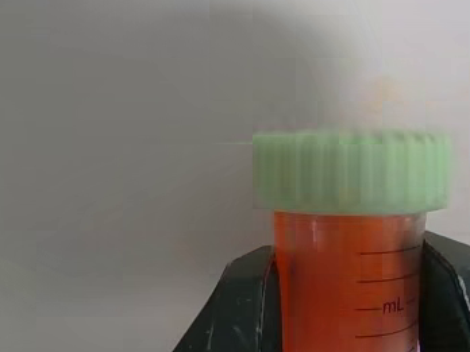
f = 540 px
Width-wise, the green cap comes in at 0.012 m.
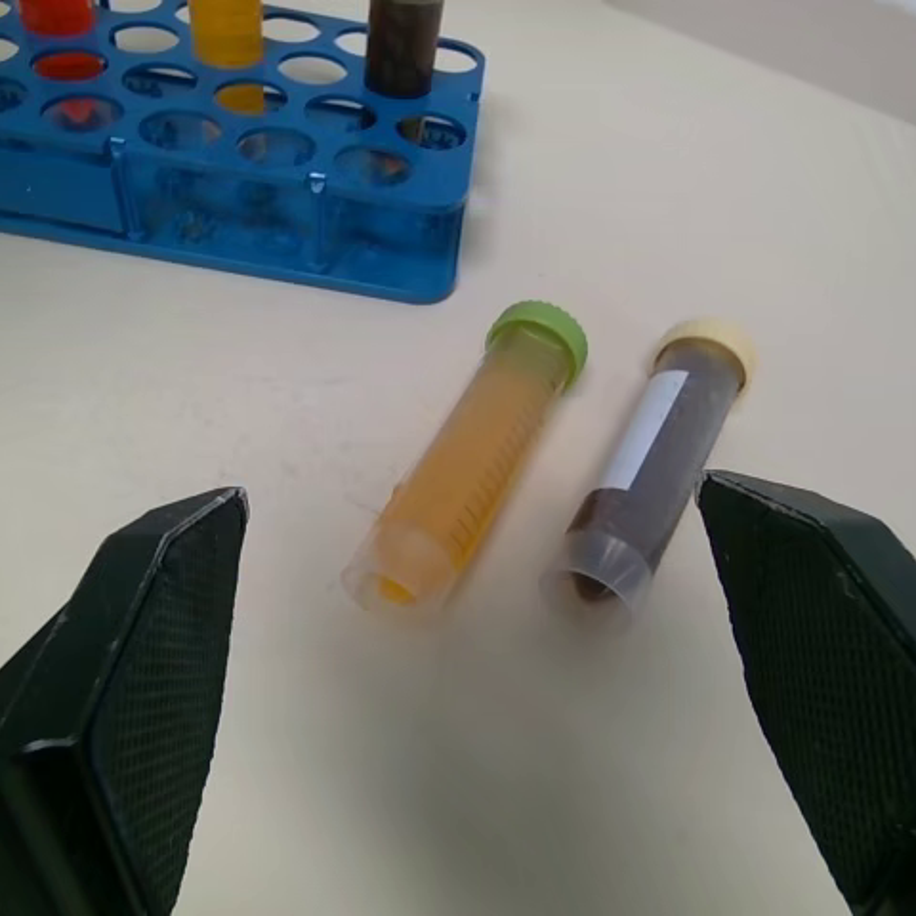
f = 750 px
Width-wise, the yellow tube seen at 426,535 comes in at 0.026 m.
